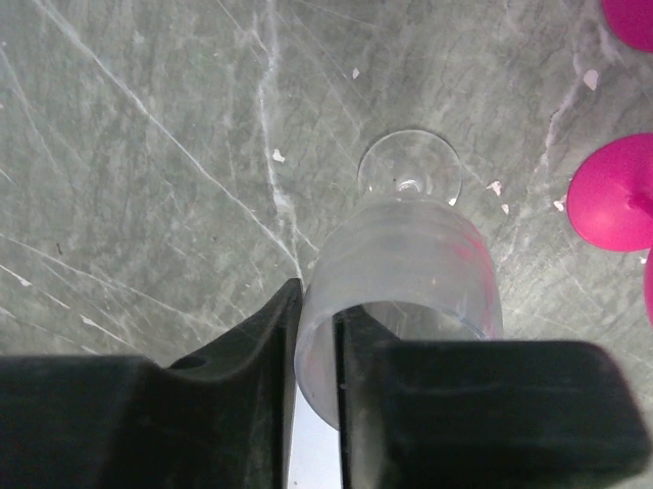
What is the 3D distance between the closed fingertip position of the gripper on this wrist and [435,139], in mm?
147

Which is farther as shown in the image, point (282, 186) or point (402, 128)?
point (282, 186)

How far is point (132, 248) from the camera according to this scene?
0.343 meters

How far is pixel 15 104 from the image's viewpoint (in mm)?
307

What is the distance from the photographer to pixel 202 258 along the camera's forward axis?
0.331m

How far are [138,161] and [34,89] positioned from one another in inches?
3.64

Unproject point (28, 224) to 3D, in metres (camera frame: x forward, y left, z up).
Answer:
(0.357, 0.276, 0.015)

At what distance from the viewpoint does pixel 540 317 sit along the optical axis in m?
0.288

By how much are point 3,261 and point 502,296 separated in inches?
17.82

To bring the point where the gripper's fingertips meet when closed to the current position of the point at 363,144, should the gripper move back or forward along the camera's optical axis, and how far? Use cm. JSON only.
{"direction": "forward", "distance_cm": 11.4}

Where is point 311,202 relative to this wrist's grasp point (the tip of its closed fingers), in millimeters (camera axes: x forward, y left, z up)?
(139, 13, 45)

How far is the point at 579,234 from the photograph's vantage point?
0.258m

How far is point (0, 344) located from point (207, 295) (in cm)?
28.7

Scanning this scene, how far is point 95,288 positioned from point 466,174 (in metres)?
0.342

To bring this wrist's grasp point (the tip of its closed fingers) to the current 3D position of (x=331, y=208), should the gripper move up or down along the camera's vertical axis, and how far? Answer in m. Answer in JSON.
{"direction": "up", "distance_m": 0.041}

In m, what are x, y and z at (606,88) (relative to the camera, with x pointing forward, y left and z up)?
(0.221, -0.152, 0.086)

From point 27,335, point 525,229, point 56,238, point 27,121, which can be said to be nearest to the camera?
point 525,229

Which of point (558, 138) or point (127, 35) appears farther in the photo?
point (127, 35)

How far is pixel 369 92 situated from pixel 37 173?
0.934 ft

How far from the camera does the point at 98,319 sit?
39.1 centimetres

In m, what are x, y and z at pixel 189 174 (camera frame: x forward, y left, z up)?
(0.301, 0.109, 0.050)

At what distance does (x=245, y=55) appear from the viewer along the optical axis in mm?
256

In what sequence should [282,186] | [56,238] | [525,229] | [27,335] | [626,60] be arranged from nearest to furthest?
[626,60], [525,229], [282,186], [56,238], [27,335]

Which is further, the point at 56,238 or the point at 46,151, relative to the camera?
the point at 56,238

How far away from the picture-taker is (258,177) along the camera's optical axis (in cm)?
29.0

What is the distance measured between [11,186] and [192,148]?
0.185 m

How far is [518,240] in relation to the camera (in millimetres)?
268
